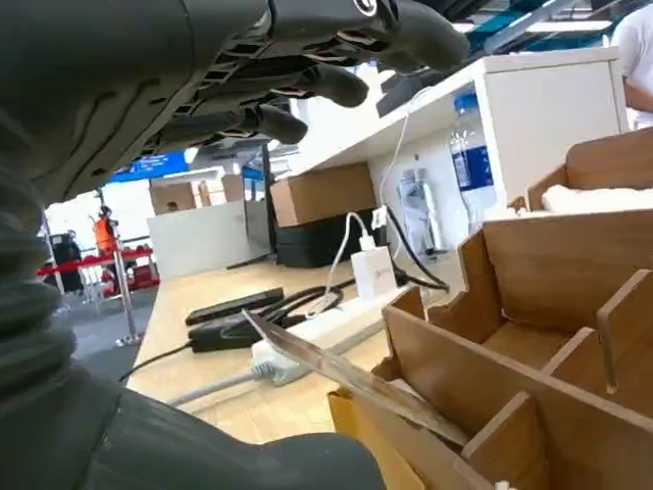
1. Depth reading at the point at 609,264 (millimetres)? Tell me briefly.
The point at 609,264 sits 159 mm from the camera.
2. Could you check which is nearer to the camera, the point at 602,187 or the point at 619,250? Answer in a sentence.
Of the point at 602,187 and the point at 619,250, the lower depth value goes to the point at 619,250.
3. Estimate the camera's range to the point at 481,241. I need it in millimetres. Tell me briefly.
The point at 481,241 is at a depth of 219 mm.
